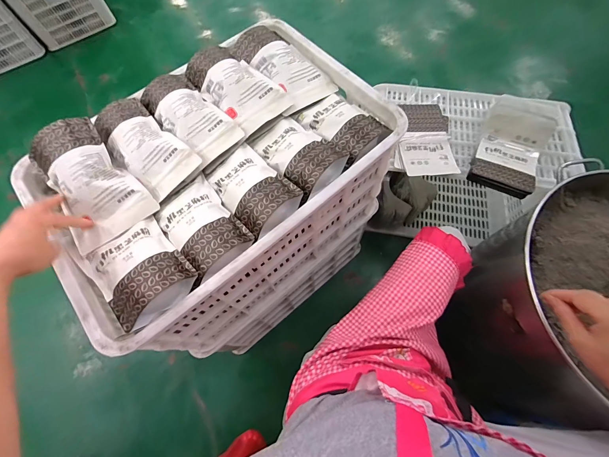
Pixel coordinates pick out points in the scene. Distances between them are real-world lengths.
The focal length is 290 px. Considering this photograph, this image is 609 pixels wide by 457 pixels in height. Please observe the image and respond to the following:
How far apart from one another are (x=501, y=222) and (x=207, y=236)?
1.087 m

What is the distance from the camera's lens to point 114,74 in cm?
173.0

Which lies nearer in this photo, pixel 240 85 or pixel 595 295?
pixel 595 295

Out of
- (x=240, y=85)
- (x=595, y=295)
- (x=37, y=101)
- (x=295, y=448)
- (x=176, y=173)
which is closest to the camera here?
(x=295, y=448)

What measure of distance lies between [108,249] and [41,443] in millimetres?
858

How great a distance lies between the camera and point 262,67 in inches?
23.49

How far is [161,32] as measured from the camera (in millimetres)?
1837

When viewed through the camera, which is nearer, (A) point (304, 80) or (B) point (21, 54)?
(A) point (304, 80)

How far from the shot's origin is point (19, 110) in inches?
62.73

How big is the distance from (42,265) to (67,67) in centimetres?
204.1

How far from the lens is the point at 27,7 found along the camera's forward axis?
1614mm

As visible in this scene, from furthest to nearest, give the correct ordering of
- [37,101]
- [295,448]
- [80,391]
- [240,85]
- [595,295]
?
[37,101], [80,391], [240,85], [595,295], [295,448]

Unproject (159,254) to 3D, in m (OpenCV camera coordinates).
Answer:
(-0.213, 0.039, 0.433)

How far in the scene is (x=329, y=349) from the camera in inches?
20.49

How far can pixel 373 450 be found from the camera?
215mm

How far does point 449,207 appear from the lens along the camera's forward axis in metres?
1.162

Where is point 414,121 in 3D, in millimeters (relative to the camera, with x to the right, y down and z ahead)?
(321, -312, 860)

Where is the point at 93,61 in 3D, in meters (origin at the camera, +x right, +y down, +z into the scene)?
(-1.277, -1.008, 1.776)

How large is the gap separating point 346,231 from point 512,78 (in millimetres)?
1271

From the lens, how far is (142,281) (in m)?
0.406

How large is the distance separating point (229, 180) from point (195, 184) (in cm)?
6.7

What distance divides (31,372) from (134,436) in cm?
36.7
